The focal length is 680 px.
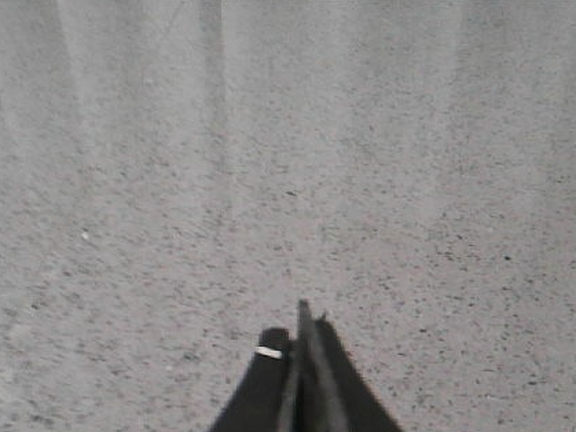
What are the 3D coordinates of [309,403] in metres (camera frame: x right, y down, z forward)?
(0.003, 0.024, 0.089)

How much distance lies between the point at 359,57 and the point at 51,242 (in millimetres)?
314

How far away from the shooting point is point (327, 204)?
0.390 metres

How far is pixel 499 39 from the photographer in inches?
23.54

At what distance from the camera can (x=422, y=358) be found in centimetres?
29.5

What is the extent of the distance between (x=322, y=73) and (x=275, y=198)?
0.183m

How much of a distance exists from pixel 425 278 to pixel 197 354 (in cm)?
11.8

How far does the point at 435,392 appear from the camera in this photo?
0.280 meters

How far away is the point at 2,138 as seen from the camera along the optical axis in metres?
0.450

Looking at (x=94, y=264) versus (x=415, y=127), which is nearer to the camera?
(x=94, y=264)

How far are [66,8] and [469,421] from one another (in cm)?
56.3

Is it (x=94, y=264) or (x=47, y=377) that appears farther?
(x=94, y=264)

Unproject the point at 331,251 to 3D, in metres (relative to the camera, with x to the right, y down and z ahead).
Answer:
(0.023, 0.018, 0.354)

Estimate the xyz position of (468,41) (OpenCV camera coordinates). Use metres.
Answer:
(0.159, -0.154, 0.595)

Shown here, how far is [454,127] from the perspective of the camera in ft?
1.528

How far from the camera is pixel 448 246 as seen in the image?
14.09 inches

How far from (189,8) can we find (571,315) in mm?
488

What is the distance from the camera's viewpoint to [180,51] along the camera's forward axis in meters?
0.577

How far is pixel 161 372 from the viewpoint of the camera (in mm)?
288

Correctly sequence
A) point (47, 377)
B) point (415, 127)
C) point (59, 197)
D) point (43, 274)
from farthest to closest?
point (415, 127)
point (59, 197)
point (43, 274)
point (47, 377)

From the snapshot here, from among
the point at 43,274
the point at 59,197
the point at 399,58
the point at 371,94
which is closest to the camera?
the point at 43,274

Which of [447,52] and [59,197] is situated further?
[447,52]

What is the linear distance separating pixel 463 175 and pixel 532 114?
103mm
